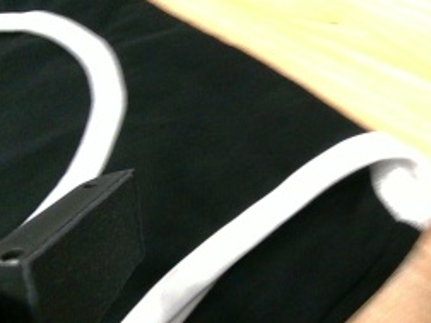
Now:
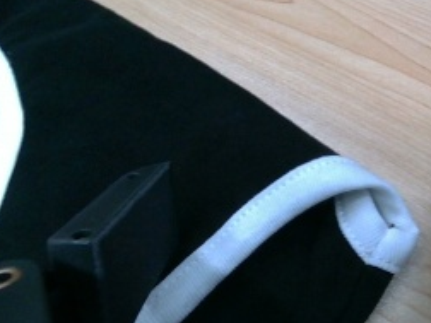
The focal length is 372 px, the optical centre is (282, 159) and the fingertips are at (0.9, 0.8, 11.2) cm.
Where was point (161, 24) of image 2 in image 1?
[231, 35]
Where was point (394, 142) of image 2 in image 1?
[425, 135]
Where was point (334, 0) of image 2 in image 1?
[376, 24]
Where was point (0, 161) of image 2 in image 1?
[103, 130]
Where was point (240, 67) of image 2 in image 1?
[295, 70]
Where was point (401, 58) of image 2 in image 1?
out of view
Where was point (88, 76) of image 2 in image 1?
[171, 72]
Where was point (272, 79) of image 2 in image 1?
[322, 81]
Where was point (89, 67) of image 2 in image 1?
[173, 65]
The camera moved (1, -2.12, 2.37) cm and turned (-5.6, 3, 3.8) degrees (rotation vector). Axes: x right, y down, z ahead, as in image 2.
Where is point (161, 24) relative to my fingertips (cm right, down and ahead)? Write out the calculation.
Match in image 1: (231, 35)
Lens distortion: small
With the camera's turn undone = (231, 35) rotated by (5.6, -3, -3.8) degrees = (199, -4)
Parallax in x = 199 - 161 = 38 px
Pixels from centre = 199 - 282 = -83 px
Depth = (focal length * move right - pixels from centre * move ahead) / parallax = (372 * 1 - (-83) * 2.37) / 38 = (372 - (-196.71)) / 38 = 568.71 / 38 = 15.0 cm
Right of the camera = (x - centre x) * depth / focal length = (161 - 282) * 15.0 / 372 = -4.9 cm
Down from the camera = (y - centre y) * depth / focal length = (24 - 159) * 15.0 / 372 = -5.4 cm
Offset = (right, down, depth) - fingertips = (-4.9, -5.4, 15.0) - (0.9, 0.8, 11.2) = (-5.8, -6.2, 3.8) cm
Between the fingers? no
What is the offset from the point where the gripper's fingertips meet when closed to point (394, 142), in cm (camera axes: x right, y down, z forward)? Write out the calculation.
Match in image 1: (425, 135)
Lens distortion: small
With the camera's turn undone = (425, 135) rotated by (5.6, -3, -3.8) degrees = (402, 90)
Parallax in y = 90 - 142 = -52 px
Pixels from centre = 90 - 159 = -69 px
Depth = (focal length * move down - pixels from centre * move ahead) / parallax = (372 * (-2.12) - (-69) * 2.37) / (-52) = (-788.64 - (-163.53)) / (-52) = -625.11 / (-52) = 12.0 cm
Right of the camera = (x - centre x) * depth / focal length = (394 - 282) * 12.0 / 372 = 3.6 cm
Down from the camera = (y - centre y) * depth / focal length = (142 - 159) * 12.0 / 372 = -0.5 cm
Offset = (right, down, depth) - fingertips = (3.6, -0.5, 12.0) - (0.9, 0.8, 11.2) = (2.7, -1.3, 0.8) cm
Between the fingers? maybe
